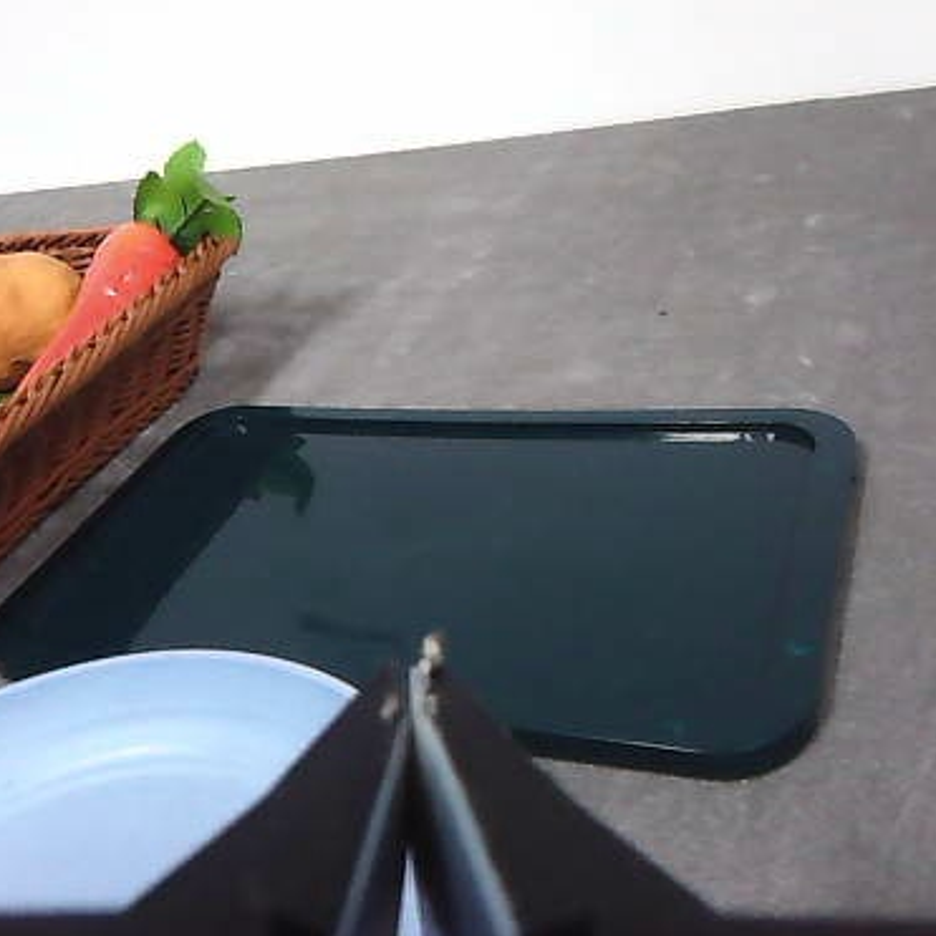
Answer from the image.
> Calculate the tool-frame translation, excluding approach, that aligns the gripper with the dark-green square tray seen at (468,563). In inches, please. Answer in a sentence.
To line the gripper up with the dark-green square tray seen at (468,563) in its own frame, it should move 0.7 inches right and 3.4 inches down.
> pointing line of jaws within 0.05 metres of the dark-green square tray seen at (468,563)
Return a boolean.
False
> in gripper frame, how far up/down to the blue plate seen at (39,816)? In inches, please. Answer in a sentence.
The up/down offset of the blue plate seen at (39,816) from the tool axis, in the gripper's frame, is 5.1 inches down.
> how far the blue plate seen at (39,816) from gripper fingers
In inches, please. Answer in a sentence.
The distance from the fingertips to the blue plate seen at (39,816) is 9.0 inches.
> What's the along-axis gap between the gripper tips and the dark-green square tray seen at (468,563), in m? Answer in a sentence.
In the pointing direction, the distance still to close between the jaws and the dark-green square tray seen at (468,563) is 0.224 metres.
